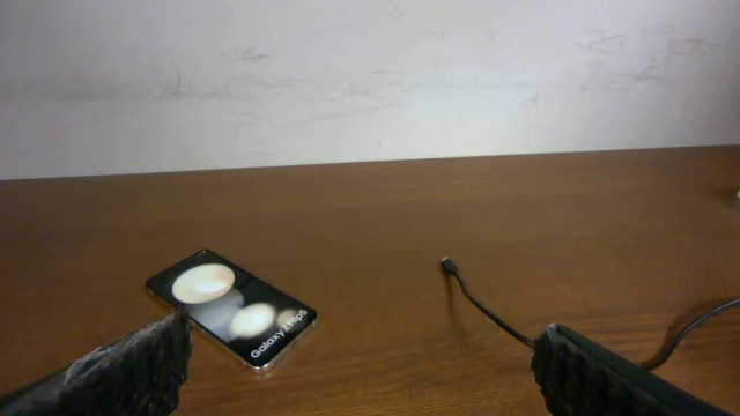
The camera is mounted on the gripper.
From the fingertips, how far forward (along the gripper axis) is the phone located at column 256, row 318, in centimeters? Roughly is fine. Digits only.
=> 18
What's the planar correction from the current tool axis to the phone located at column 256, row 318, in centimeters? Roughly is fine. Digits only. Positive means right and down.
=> -10, 15
